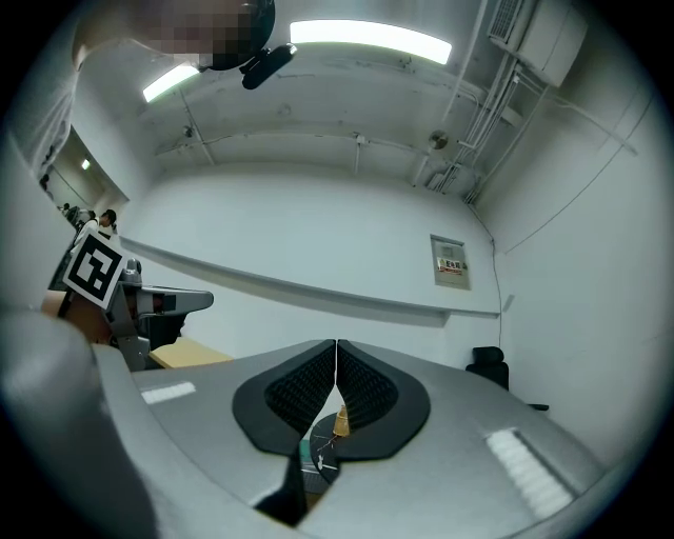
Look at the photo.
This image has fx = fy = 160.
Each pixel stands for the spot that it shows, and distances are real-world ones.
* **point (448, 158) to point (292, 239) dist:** 1.96 m
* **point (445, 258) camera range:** 1.41 m
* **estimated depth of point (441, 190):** 1.76 m
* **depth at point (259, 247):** 1.31 m
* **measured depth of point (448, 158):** 1.41 m
